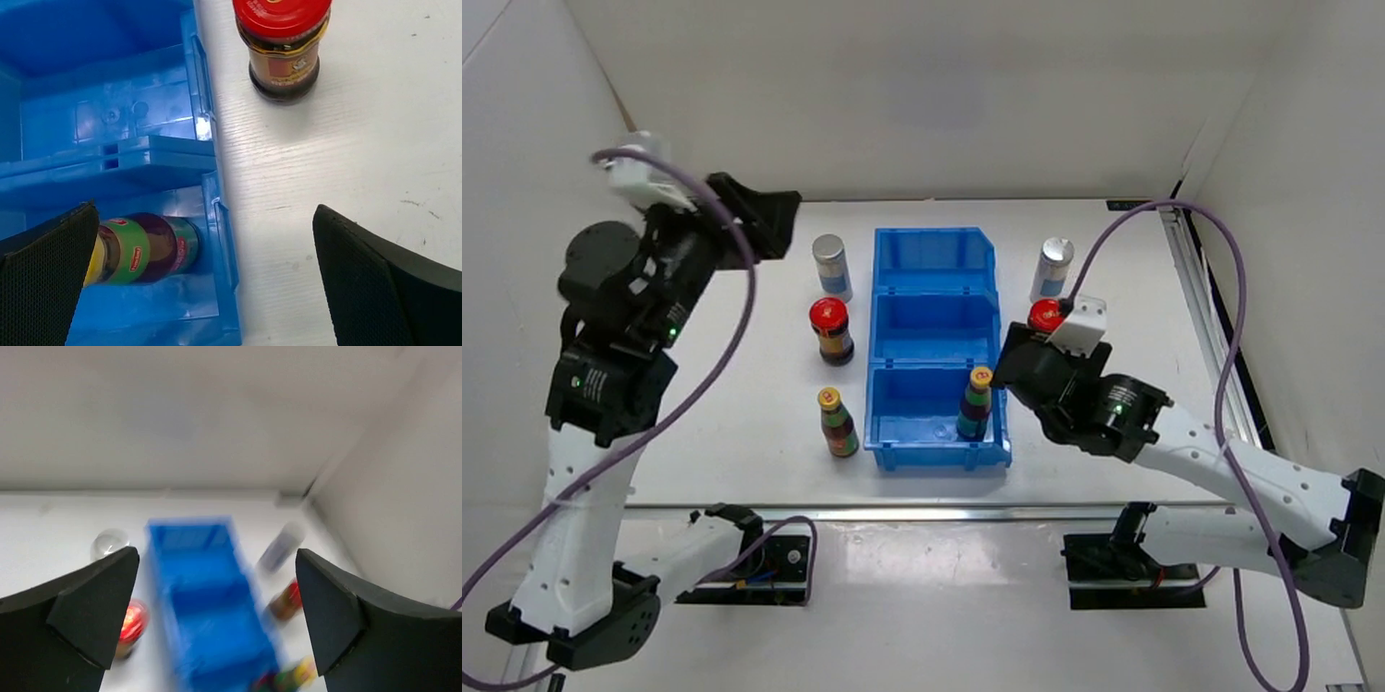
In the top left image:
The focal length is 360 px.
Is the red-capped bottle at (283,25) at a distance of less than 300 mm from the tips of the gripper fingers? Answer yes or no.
Yes.
